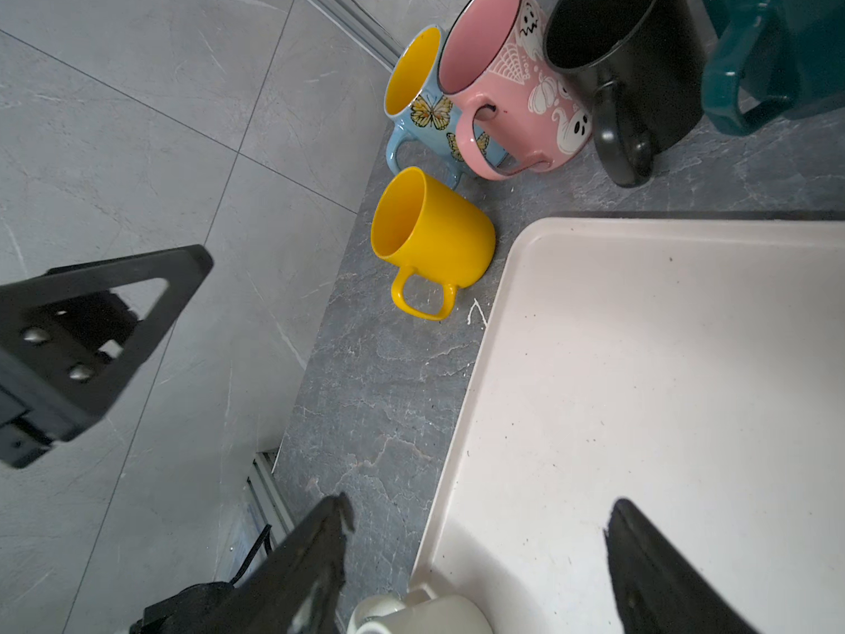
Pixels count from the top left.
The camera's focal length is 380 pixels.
### If some code reports x(the red-lined mug located at x=497, y=78) < x(the green mug located at x=817, y=29) for this photo, which way across the image, right or left, does its x-axis run?
Right

### If air were blown at the green mug located at x=817, y=29 from the outside inward toward the photo's middle, which way would the green mug located at x=817, y=29 be pushed, left or right?
Left

### Would an arrow drawn from the gripper pointing away from the blue butterfly mug located at x=419, y=108 aim to the left or right?
Right

### Suppose the image is mirrored so that its left and right trade places. Is the tray located at x=757, y=377 then on the right or left side?
Left

